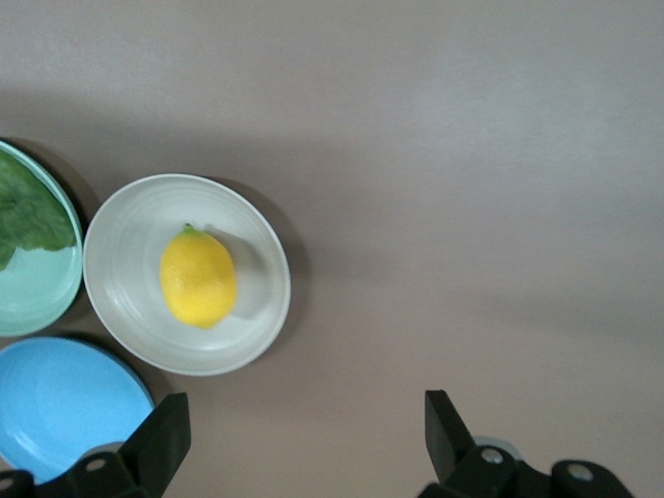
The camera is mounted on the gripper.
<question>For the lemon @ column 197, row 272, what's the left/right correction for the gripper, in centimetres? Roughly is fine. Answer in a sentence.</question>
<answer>The sideways correction needed to align the end effector with the lemon @ column 197, row 272 is 10 cm to the left.</answer>
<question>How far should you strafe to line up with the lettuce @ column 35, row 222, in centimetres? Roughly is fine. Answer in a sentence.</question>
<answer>Centering the tool tip on the lettuce @ column 35, row 222 calls for a sideways translation of 26 cm to the left.</answer>
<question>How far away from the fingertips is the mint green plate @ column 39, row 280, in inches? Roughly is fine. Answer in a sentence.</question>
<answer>The Euclidean distance from the gripper fingertips to the mint green plate @ column 39, row 280 is 14 in.</answer>
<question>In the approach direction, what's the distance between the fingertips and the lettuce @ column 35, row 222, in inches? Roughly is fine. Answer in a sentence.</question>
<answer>Measured along the approach axis, the fingertips are short of the lettuce @ column 35, row 222 by 8 in.</answer>
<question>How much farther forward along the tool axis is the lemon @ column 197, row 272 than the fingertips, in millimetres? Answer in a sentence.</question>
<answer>Along the gripper's pointing direction, the lemon @ column 197, row 272 lies ahead of the fingertips by 164 mm.</answer>
